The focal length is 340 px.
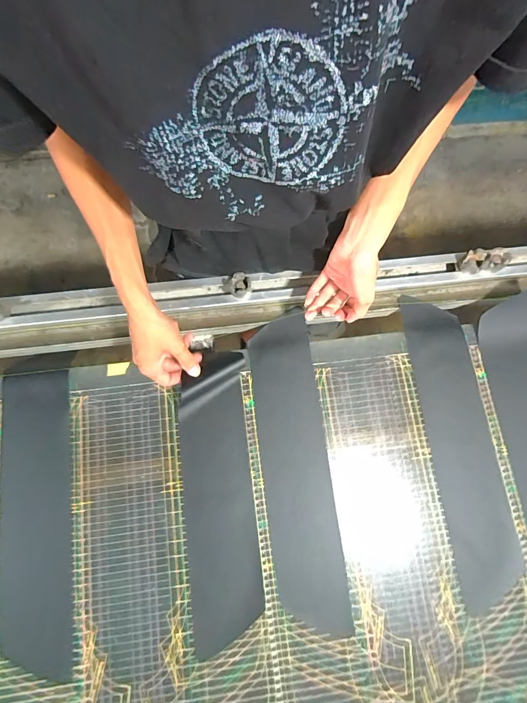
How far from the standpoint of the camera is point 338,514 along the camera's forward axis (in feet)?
1.707

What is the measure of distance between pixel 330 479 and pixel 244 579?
0.189 meters

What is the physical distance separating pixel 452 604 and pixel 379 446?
235 mm

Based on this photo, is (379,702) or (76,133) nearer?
(76,133)

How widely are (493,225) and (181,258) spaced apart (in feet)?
5.050

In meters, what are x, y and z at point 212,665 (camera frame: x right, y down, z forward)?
(-0.070, 0.432, 0.469)

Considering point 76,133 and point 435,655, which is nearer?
point 76,133

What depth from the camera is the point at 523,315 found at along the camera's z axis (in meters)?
0.570

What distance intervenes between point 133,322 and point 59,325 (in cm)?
20.8

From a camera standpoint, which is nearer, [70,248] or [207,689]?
[207,689]

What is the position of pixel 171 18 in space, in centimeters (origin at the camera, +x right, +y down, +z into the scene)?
(-5.3, -19.2, 19.6)

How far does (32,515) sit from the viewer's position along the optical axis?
538 mm

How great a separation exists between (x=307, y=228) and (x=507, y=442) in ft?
1.608

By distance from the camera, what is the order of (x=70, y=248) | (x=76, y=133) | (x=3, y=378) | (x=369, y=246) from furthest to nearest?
(x=70, y=248) > (x=3, y=378) > (x=369, y=246) > (x=76, y=133)

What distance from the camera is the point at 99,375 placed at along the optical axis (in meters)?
0.556

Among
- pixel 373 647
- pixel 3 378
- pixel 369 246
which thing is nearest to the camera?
pixel 369 246

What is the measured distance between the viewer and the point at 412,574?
500mm

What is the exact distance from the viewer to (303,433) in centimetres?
54.8

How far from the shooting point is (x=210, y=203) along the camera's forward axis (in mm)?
316

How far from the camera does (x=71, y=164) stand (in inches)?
14.35

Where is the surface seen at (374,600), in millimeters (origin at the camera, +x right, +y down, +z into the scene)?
(161, 359, 492)

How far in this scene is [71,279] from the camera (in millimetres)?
1429

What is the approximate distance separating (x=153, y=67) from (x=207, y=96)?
0.040 metres
